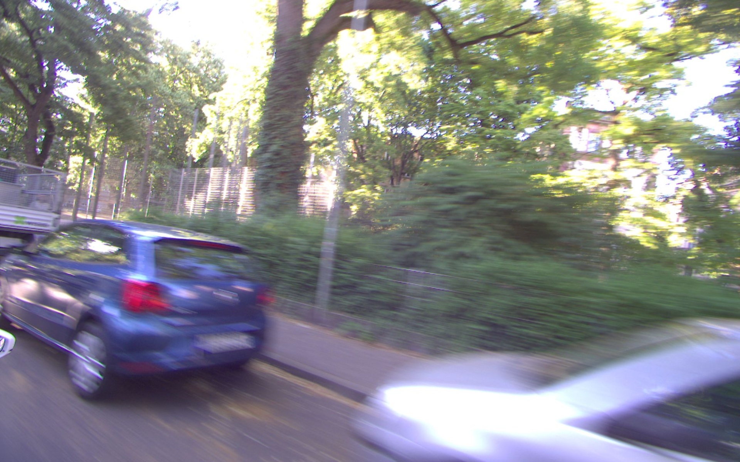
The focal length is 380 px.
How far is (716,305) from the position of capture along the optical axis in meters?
4.05

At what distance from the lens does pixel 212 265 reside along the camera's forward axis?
4.80m

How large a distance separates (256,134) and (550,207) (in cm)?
789

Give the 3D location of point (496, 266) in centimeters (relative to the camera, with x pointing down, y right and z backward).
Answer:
(34, 176, -534)

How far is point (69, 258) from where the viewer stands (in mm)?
3608

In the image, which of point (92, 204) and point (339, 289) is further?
point (92, 204)

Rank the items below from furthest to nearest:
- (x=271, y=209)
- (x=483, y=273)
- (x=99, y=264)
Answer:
(x=271, y=209) > (x=483, y=273) > (x=99, y=264)

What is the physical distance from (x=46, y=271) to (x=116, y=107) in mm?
11733

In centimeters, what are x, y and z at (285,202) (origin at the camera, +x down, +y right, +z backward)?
(-97, -225, -993)

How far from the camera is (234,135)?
56.8 feet

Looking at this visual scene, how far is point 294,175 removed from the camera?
400 inches

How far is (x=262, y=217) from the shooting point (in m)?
8.26

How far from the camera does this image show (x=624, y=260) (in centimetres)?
612

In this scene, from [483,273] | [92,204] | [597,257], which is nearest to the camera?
[483,273]

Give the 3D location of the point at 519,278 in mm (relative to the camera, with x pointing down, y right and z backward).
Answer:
(491, 2018, -5184)

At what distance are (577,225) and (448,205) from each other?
220 centimetres

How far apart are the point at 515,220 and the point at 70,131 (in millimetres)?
18751

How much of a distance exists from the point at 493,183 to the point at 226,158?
15656 mm

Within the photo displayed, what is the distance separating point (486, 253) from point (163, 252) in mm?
4334

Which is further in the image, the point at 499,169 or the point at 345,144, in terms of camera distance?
the point at 345,144

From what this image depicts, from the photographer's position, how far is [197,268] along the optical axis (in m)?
4.56

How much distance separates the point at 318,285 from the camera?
680cm

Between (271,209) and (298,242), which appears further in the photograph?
(271,209)
